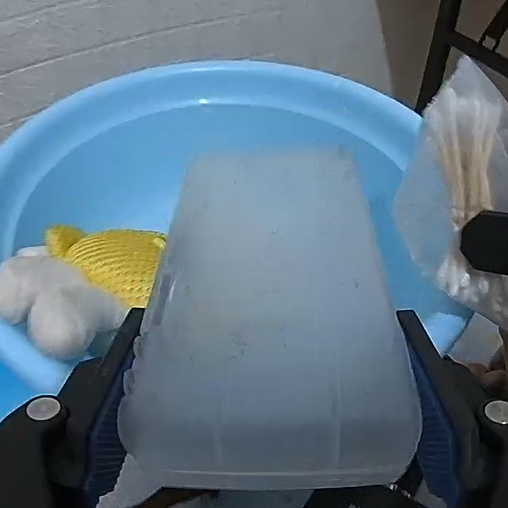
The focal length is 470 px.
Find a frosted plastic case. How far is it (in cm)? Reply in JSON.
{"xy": [272, 376], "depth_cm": 8.6}
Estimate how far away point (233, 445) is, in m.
0.077
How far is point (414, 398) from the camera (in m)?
0.084
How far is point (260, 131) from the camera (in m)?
0.315
